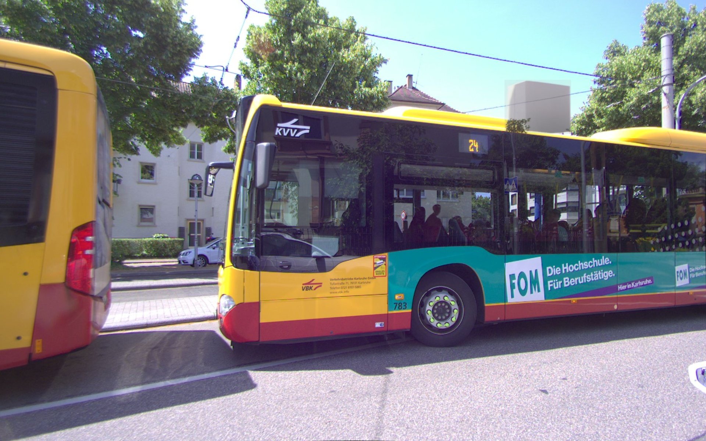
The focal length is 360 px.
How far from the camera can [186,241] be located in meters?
27.7

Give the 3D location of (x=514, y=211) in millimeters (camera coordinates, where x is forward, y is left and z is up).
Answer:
(7890, -3468, 248)

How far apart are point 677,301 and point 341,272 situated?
5846 mm

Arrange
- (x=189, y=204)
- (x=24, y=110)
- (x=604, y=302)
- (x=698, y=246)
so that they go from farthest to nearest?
(x=189, y=204), (x=698, y=246), (x=604, y=302), (x=24, y=110)

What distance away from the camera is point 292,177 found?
3967 mm

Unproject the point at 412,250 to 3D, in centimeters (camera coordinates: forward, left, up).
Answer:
(440, -69, -32)

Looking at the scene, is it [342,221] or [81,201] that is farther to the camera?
[342,221]

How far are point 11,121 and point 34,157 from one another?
41cm

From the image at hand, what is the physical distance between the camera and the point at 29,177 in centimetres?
303

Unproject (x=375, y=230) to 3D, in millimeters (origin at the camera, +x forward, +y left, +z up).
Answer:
(4301, -237, -81)

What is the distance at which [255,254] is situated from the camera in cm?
379

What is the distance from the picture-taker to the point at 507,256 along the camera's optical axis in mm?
4878

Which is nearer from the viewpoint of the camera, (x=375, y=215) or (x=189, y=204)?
(x=375, y=215)

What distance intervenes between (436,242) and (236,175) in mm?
2484

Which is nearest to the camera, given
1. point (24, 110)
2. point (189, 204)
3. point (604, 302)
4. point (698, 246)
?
point (24, 110)

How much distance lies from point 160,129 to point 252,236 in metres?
17.7

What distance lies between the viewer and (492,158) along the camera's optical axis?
16.0 feet

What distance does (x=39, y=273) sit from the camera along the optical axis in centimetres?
308

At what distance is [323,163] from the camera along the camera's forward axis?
424 cm

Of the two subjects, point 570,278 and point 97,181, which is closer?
point 97,181

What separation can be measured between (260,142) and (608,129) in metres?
5.58

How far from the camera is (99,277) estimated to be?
13.0ft

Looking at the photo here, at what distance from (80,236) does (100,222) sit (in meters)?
0.64
